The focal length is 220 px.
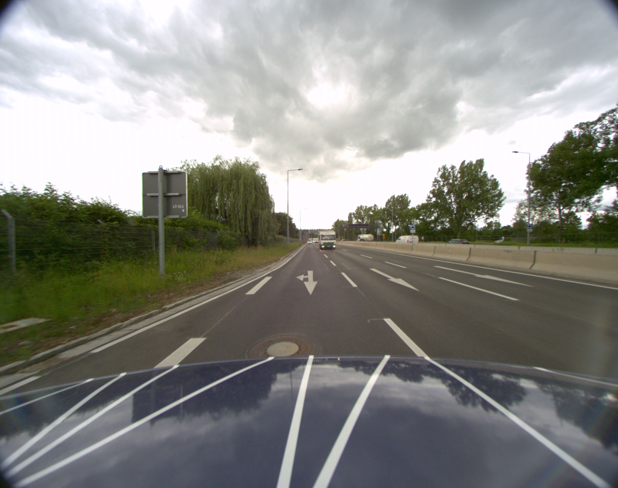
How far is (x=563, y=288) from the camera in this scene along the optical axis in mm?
6291

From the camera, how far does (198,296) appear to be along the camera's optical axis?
707 cm

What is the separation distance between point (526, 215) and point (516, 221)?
7.77 feet

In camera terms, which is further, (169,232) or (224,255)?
(224,255)

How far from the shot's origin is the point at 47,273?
657cm

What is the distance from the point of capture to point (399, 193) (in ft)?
247

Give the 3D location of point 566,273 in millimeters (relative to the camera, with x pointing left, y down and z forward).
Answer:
(-8574, 981, 7376)

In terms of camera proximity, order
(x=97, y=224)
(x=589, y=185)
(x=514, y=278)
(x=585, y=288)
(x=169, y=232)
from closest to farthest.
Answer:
1. (x=585, y=288)
2. (x=514, y=278)
3. (x=97, y=224)
4. (x=169, y=232)
5. (x=589, y=185)

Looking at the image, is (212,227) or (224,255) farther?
(212,227)

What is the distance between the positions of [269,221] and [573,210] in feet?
132

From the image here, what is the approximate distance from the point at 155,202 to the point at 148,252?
2581mm

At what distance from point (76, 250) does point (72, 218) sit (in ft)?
3.67

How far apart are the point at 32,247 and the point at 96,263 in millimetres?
2006

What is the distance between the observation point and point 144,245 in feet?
38.0

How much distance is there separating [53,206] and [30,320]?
13.3 feet

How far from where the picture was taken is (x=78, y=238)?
309 inches

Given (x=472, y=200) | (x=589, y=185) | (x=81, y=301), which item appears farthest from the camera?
(x=472, y=200)

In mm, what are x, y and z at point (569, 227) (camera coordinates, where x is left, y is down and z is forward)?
(-35227, -2257, 29865)

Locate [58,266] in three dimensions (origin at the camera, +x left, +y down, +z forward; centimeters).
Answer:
(766, 67, 699)

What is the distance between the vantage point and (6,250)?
5.93 m

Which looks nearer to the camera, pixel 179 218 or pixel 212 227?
pixel 179 218

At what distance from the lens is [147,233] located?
11009 mm

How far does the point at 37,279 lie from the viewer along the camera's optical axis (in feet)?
21.0
